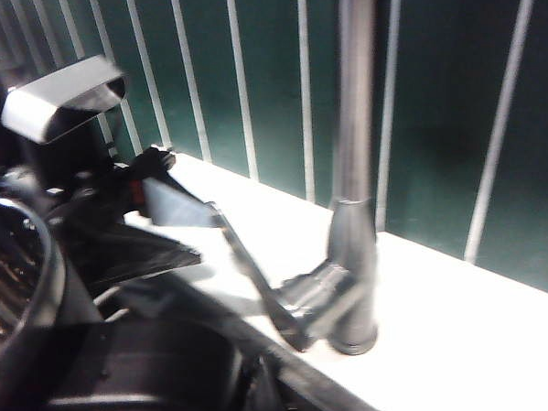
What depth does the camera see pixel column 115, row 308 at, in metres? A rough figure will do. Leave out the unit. 0.41
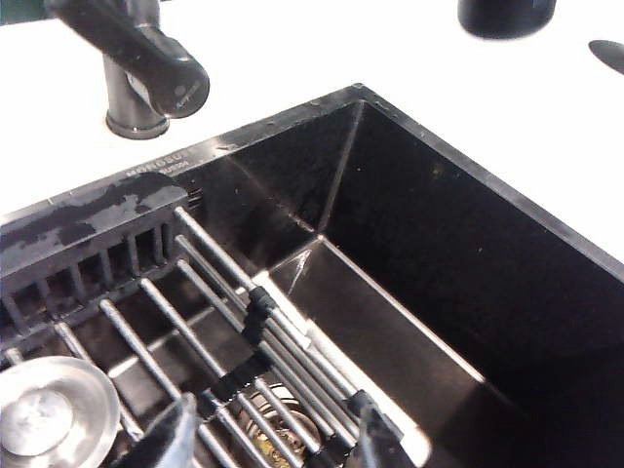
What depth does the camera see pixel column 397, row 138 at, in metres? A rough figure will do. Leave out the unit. 0.46
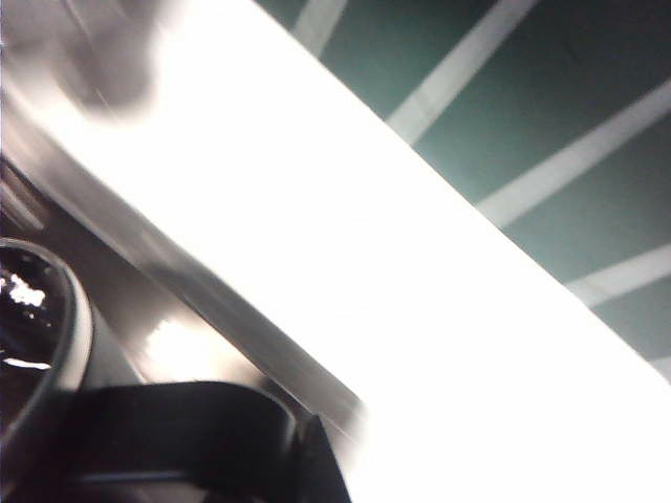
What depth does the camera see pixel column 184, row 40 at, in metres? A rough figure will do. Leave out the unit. 0.31
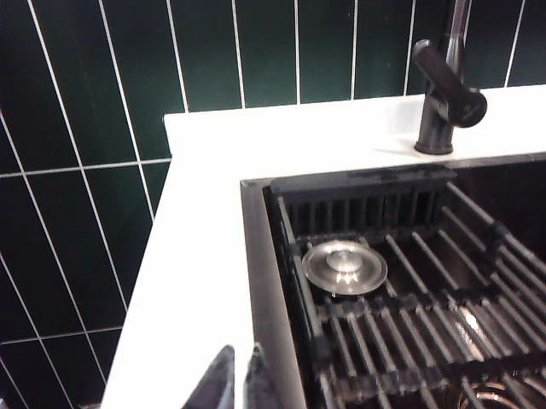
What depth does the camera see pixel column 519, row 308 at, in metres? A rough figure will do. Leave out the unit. 0.33
